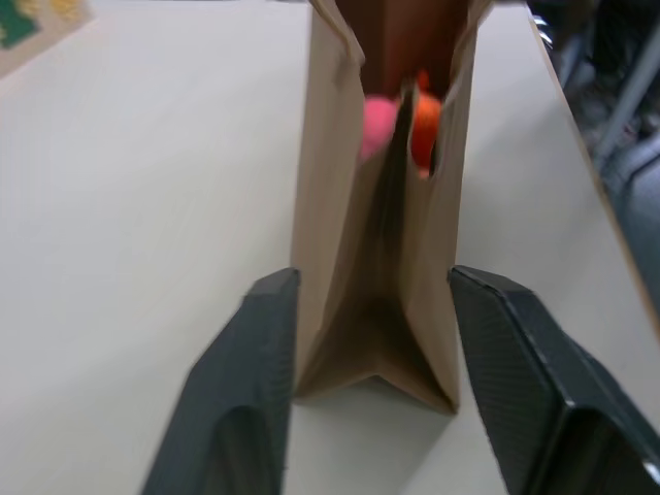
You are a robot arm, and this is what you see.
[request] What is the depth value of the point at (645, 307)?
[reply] 24.8 cm
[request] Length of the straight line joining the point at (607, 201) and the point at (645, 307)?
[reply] 10.8 cm
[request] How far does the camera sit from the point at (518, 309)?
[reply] 7.1 cm
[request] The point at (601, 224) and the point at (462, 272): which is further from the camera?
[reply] the point at (601, 224)
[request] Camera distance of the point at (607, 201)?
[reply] 32.1 cm
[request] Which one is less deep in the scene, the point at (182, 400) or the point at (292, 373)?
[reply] the point at (182, 400)
